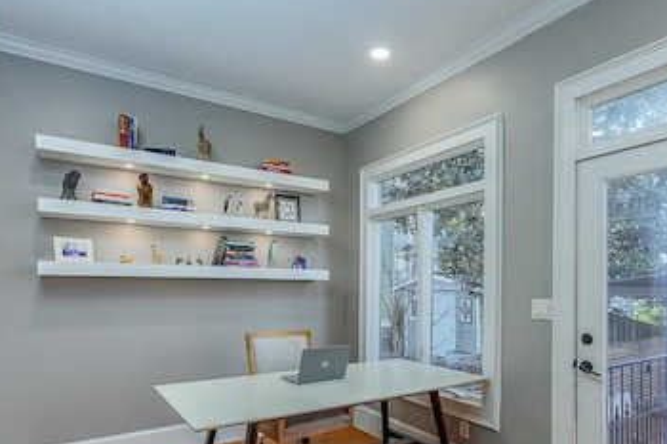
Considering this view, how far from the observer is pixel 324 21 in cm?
298

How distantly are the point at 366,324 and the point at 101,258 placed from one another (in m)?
2.13

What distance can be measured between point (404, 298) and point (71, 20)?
9.47 feet

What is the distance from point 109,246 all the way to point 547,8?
323 cm

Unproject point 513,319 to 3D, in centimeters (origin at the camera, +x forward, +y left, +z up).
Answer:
(266, -111, -60)

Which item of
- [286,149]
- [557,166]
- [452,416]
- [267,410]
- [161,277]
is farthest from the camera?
[286,149]

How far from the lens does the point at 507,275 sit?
2.73 metres

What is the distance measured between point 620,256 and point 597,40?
44.1 inches

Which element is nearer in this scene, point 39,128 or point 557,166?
point 557,166

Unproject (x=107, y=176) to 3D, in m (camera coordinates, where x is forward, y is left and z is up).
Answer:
(3.59, 1.59, 0.28)

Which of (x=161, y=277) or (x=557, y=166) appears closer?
(x=557, y=166)

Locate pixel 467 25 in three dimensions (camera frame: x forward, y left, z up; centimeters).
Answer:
(291, -83, 115)

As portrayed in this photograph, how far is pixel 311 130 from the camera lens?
14.7 ft

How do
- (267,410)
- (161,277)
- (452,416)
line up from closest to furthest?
(267,410) < (452,416) < (161,277)

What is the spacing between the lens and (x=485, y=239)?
2923 millimetres

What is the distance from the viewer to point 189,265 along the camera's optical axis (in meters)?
3.60

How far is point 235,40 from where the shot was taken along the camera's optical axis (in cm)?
325

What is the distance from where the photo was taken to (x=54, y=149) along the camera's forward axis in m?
3.26

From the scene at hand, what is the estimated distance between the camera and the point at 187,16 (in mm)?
3015

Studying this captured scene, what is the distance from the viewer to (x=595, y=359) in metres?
2.16

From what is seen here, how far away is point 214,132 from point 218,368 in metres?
1.92

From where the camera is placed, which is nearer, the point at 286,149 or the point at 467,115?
the point at 467,115

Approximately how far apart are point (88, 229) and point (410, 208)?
2.36 meters
